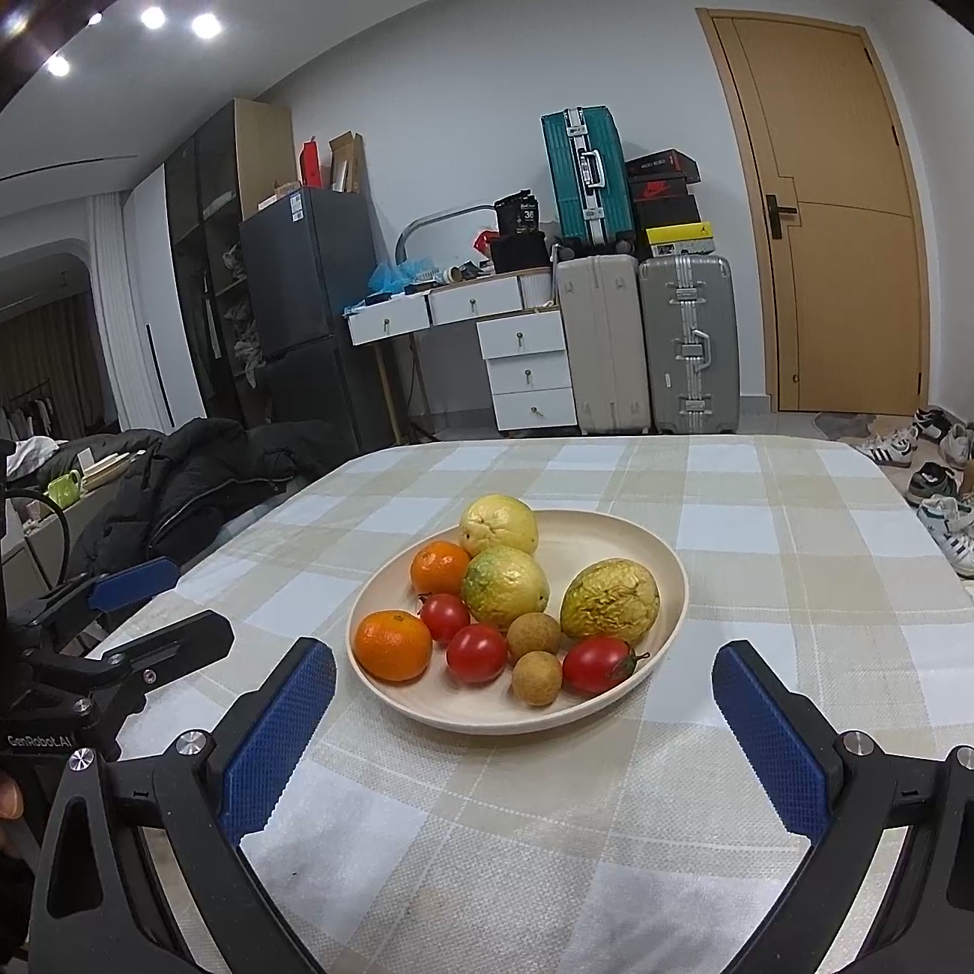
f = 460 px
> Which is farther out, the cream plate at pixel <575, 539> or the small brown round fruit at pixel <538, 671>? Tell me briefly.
The cream plate.
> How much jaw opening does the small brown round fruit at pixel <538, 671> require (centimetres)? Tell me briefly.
I'd estimate 2 cm.
